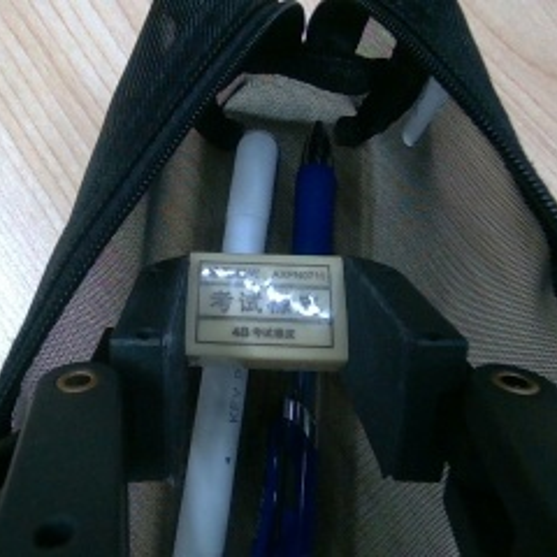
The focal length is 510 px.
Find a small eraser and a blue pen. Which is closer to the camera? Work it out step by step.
Small eraser: pixel (265, 309), depth ~ 9.6 cm
Blue pen: pixel (312, 210), depth ~ 14.9 cm
Depths: 9.6 < 14.9
Closer: small eraser
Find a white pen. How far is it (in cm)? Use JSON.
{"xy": [247, 198], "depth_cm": 14.8}
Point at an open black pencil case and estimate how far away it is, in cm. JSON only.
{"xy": [107, 210], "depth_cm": 8.2}
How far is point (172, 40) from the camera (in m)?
0.098
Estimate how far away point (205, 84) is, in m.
0.090
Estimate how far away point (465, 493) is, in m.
0.068
